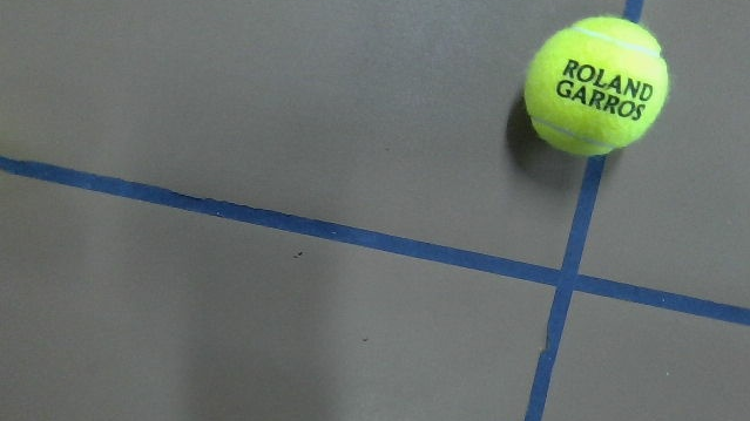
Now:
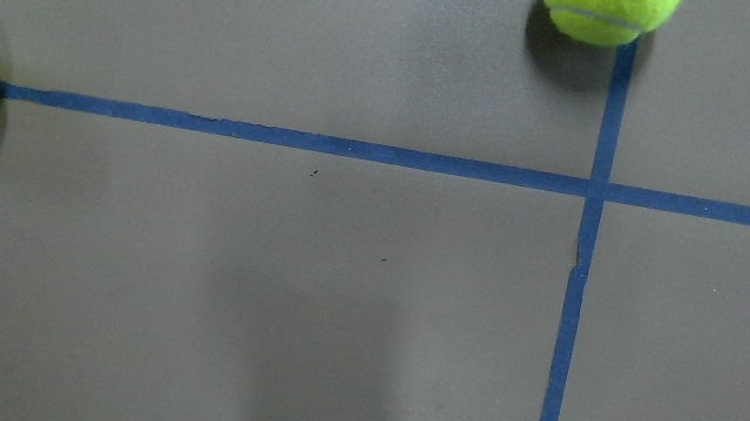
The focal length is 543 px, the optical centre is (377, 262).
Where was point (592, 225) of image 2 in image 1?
[561, 313]
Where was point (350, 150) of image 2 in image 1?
[334, 234]
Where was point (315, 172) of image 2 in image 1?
[299, 254]
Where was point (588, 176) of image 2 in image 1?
[559, 267]
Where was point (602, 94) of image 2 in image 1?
[575, 192]
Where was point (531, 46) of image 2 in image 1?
[510, 142]
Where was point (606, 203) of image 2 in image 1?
[574, 292]
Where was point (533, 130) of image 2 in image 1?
[510, 222]
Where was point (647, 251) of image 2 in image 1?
[609, 338]
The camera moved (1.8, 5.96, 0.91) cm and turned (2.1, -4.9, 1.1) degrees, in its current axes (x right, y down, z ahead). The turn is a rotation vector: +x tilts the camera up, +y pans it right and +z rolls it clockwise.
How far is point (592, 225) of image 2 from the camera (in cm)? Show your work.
In image 1: (561, 313)
Lens distortion: small
With the camera's turn undone = (561, 313) rotated by (-2.1, 4.9, -1.1) degrees = (617, 331)
Shift in y = 331 - 225 = 106 px
Pixels from centre = 331 - 262 = 69 px
Depth = (focal length * move down - pixels from centre * move ahead) / shift = (543 * 5.96 - 69 * 0.91) / 106 = (3236.28 - 62.79) / 106 = 3173.49 / 106 = 29.9 cm
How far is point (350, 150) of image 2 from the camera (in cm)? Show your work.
In image 1: (334, 234)
Lens distortion: small
With the camera's turn undone = (334, 234) rotated by (-2.1, 4.9, -1.1) degrees = (380, 254)
Shift in y = 254 - 150 = 104 px
Pixels from centre = 254 - 262 = -8 px
Depth = (focal length * move down - pixels from centre * move ahead) / shift = (543 * 5.96 - (-8) * 0.91) / 104 = (3236.28 - (-7.28)) / 104 = 3243.56 / 104 = 31.2 cm
